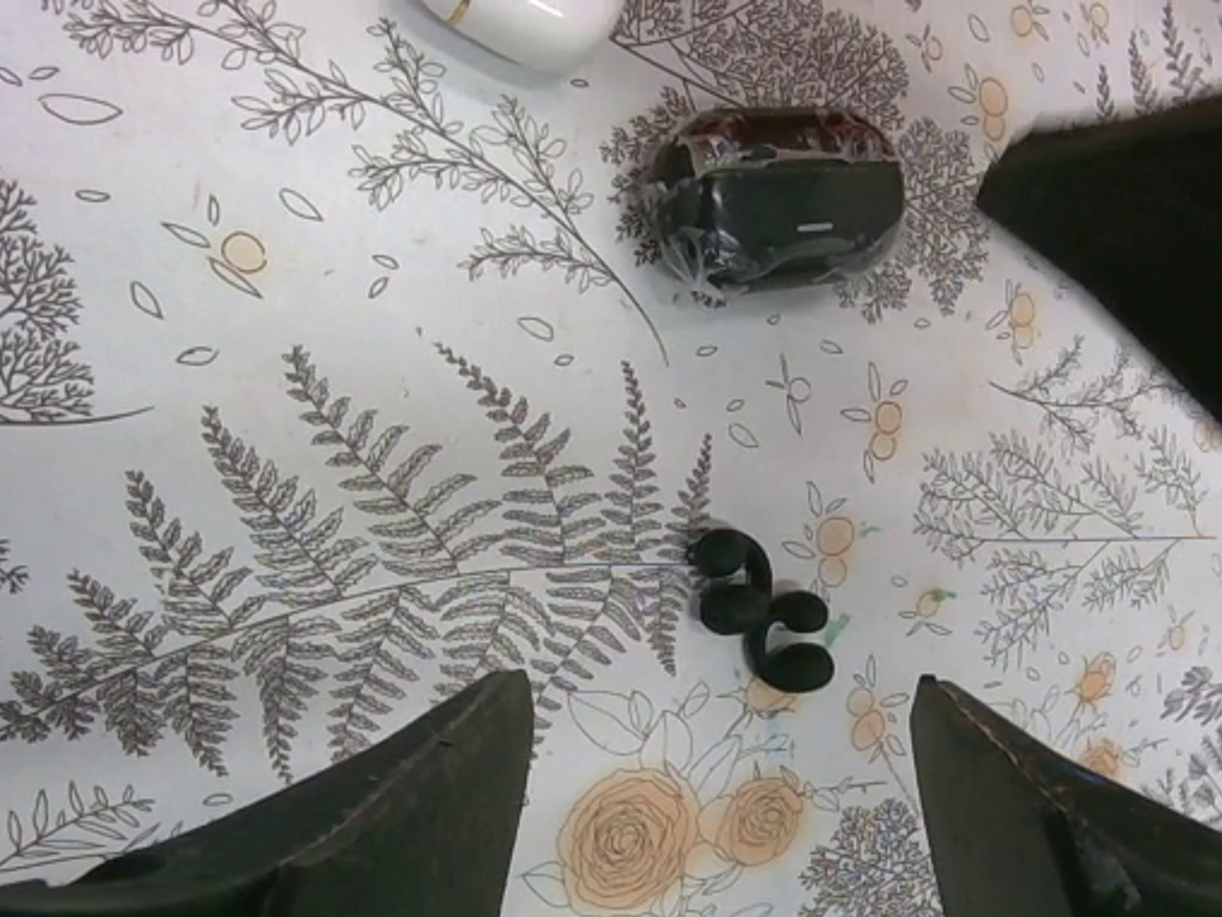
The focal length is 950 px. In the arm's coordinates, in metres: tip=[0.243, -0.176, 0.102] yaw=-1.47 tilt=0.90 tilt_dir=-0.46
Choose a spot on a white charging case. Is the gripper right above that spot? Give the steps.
White charging case: pixel (542, 37)
Going straight down, the gripper lands at: (520, 618)
Gap right in the picture ~ -0.002 m
Gap up in the picture ~ 0.118 m
Picture right, in the arm's axes = (cos(yaw), sin(yaw)) = (cos(-1.47), sin(-1.47)) = (0.101, -0.995)
Picture up, in the arm's axes = (-sin(yaw), cos(yaw)) = (0.995, 0.101)
Move = gap right * picture right + gap up * picture up = -0.002 * (0.101, -0.995) + 0.118 * (0.995, 0.101) = (0.117, 0.014) m
Target = tip + move = (0.243, -0.176) + (0.117, 0.014) = (0.360, -0.162) m
Length of the move = sqrt(0.117**2 + 0.014**2) = 0.118 m
Lined up (within 0.02 m)? 0.118 >= 0.02, so no
